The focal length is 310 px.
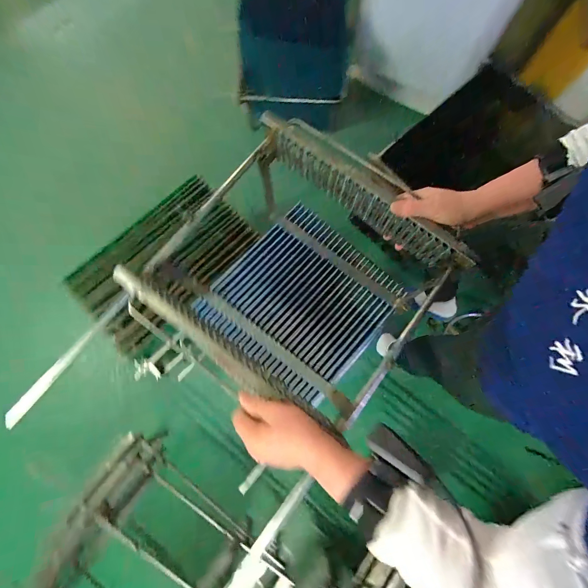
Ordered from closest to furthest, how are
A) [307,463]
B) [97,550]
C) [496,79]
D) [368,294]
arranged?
[307,463] < [368,294] < [97,550] < [496,79]

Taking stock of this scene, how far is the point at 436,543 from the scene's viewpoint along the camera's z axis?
0.287m

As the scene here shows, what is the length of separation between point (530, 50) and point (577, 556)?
5.097 ft

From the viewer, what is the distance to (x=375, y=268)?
72.4 centimetres

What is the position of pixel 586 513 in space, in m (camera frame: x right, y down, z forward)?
(0.186, 0.140, 0.194)

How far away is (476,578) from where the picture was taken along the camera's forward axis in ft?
0.866

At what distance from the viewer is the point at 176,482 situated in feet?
3.478

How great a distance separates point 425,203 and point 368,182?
94 mm

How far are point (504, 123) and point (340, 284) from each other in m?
1.163

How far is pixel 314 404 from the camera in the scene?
2.124 ft

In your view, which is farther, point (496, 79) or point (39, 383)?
point (496, 79)

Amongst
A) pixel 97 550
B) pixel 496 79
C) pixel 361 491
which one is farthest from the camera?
pixel 496 79

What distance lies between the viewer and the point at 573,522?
0.638ft

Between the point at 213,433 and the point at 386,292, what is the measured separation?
41.11 inches

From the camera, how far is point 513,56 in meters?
1.114

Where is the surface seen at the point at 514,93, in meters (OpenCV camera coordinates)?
(0.867, -0.789, 1.196)

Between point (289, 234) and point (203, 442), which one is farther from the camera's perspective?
point (203, 442)

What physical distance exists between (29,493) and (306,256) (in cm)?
185.6

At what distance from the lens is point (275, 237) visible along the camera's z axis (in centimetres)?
74.3

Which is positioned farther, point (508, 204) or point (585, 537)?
point (508, 204)

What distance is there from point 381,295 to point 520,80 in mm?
1155

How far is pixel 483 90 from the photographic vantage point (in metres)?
1.169

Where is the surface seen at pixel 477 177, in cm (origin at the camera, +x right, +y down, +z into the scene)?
(83.4, -53.0, 138.8)
